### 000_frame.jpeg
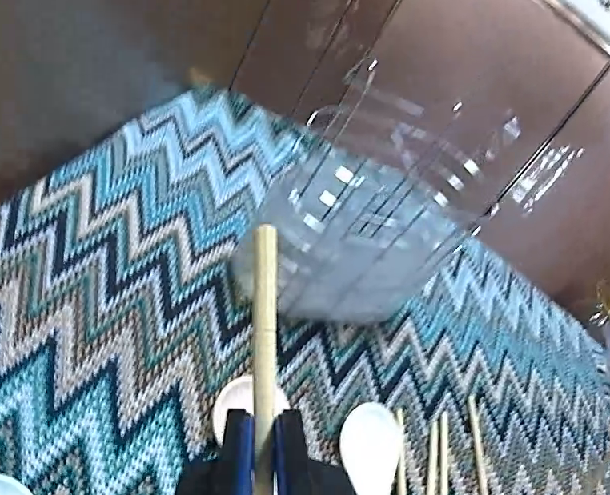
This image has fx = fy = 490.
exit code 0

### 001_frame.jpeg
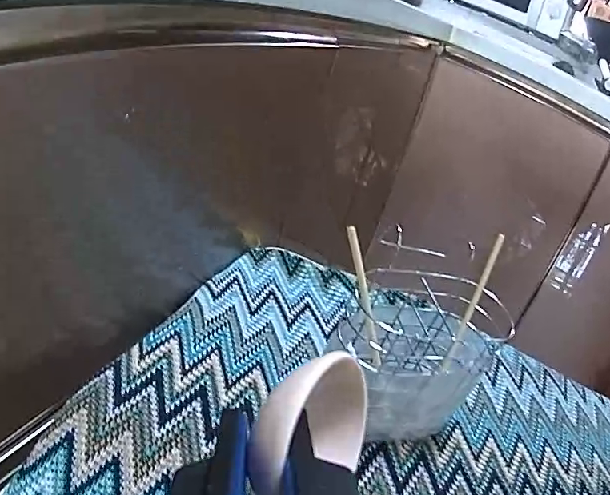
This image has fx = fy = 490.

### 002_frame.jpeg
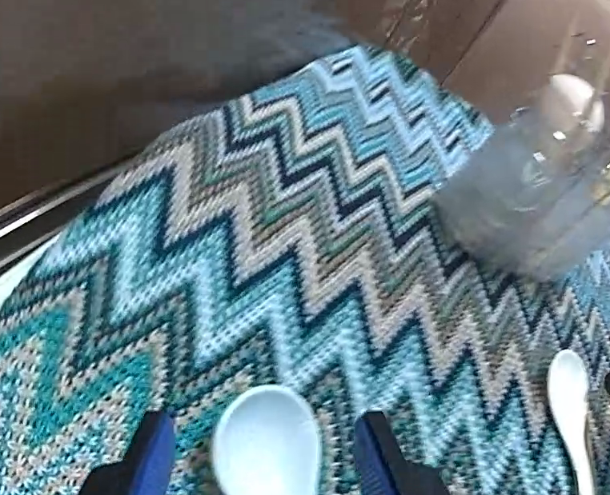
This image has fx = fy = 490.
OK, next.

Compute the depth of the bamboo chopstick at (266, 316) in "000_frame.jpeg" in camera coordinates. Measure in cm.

12.6

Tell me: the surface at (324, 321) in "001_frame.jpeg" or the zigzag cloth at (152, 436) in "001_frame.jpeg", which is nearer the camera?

zigzag cloth at (152, 436) in "001_frame.jpeg"

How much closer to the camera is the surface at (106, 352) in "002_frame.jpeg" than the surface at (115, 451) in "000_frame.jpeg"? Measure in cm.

5.3

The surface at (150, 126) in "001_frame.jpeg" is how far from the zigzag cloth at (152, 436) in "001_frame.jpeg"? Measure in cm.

23.4

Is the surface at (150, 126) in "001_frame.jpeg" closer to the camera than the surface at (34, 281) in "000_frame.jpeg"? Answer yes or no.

No

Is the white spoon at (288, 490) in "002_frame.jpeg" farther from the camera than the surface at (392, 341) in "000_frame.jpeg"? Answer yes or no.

No

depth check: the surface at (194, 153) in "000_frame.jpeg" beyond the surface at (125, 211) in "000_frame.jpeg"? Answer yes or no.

Yes

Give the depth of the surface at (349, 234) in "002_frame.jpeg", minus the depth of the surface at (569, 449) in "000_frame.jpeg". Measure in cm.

-10.1

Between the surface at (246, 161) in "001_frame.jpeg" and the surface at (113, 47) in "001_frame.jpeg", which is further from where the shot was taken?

surface at (246, 161) in "001_frame.jpeg"

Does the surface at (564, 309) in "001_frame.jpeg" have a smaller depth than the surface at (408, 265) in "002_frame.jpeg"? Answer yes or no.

No

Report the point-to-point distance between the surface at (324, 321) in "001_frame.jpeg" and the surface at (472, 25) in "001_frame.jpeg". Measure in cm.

135.6

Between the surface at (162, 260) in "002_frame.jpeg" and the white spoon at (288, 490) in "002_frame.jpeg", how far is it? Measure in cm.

11.7

